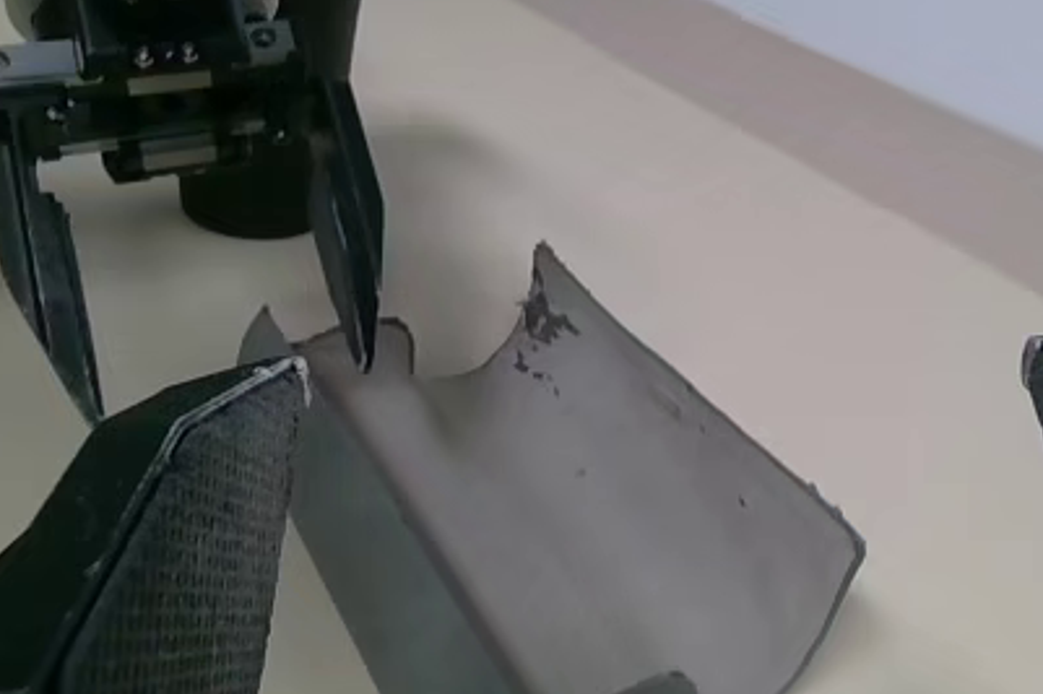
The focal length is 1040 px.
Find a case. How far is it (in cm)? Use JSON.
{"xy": [576, 518], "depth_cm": 29.2}
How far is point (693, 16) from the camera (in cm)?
82.7
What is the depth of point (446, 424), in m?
0.32
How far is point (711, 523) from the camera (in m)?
0.29
